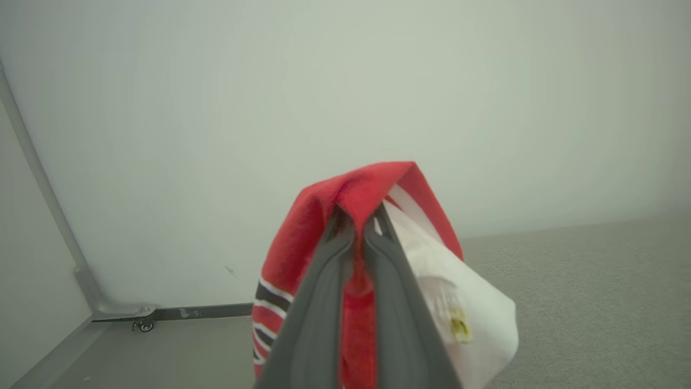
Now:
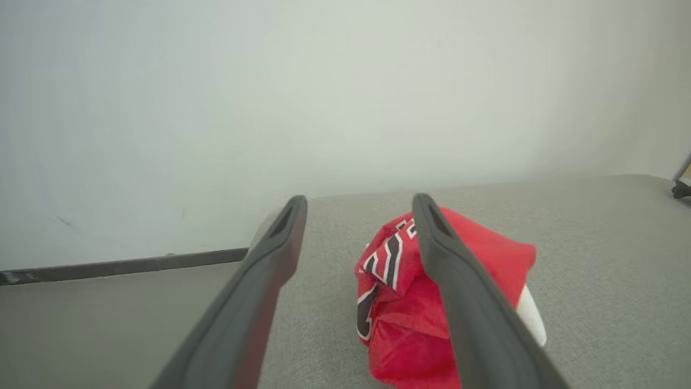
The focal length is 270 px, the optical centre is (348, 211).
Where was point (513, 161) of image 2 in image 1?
[625, 204]
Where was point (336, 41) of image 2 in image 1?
[429, 116]
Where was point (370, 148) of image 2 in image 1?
[463, 200]
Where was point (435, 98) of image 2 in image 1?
[526, 150]
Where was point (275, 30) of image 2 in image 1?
[380, 115]
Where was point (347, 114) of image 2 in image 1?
[441, 172]
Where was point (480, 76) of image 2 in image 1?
[572, 126]
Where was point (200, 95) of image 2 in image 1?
[322, 168]
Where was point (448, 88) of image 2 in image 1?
[539, 140]
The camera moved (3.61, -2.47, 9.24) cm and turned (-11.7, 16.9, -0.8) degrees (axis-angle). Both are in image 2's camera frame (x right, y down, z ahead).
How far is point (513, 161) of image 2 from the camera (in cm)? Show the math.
In image 1: (625, 204)
Lens distortion: too large to triangulate
Depth by eye ≈ 81.7 cm
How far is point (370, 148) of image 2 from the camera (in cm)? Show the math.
In image 1: (463, 200)
Lens distortion: small
Without the rotation = (463, 200) rotated by (11.7, -16.9, 0.8) degrees = (379, 147)
Parallax in x = 379 − 370 = 9 px, too small to triangulate
Depth by eye ≈ 69.8 cm
